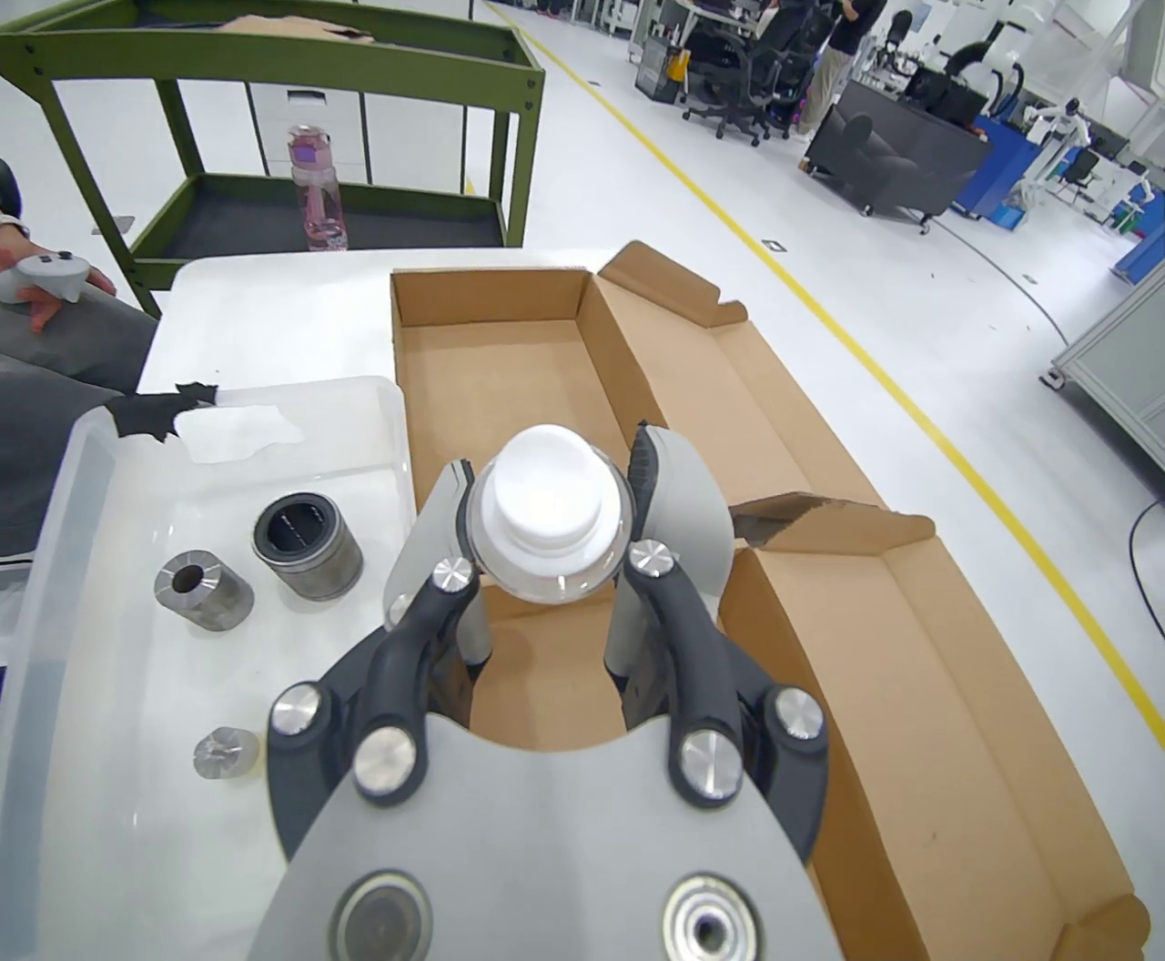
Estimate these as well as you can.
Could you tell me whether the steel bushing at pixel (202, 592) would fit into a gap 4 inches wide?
yes
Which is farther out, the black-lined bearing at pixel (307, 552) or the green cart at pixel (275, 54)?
green cart
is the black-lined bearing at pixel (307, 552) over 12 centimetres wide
no
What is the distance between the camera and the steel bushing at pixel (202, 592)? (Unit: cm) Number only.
25.4
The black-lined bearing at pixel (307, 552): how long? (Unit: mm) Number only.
80
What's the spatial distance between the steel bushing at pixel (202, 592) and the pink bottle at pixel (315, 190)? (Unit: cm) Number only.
78.3
